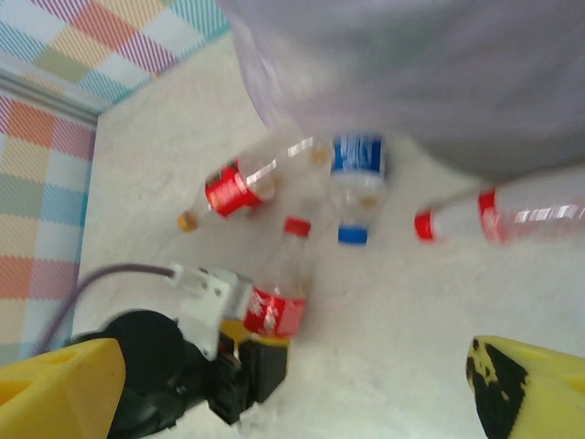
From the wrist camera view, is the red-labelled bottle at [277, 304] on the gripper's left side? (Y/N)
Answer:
Y
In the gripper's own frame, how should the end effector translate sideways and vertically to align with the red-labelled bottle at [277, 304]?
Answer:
Move the gripper 13 millimeters left and 162 millimeters down.
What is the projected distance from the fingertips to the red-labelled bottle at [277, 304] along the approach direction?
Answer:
Roughly 219 millimeters ahead of the tips.
